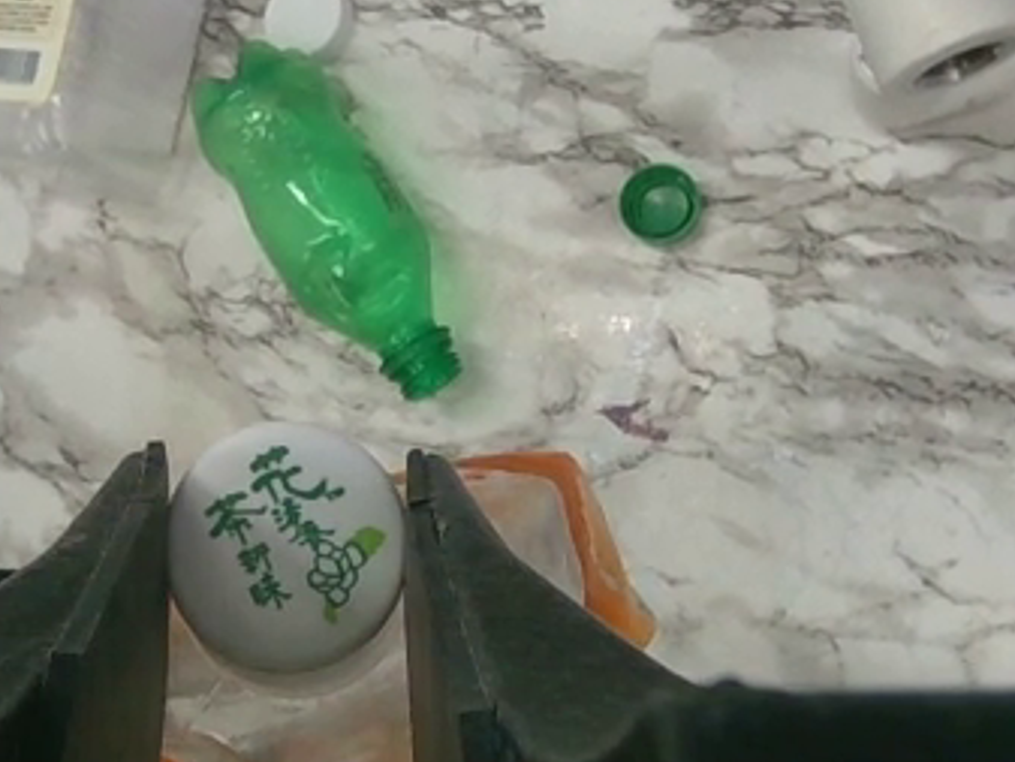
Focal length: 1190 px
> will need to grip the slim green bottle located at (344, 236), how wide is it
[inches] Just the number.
2.3
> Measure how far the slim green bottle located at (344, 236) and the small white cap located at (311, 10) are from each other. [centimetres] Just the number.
12.7
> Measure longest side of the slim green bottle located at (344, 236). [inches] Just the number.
6.1
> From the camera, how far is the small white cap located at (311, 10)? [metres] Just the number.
0.526
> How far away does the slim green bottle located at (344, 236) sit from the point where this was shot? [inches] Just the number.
18.0
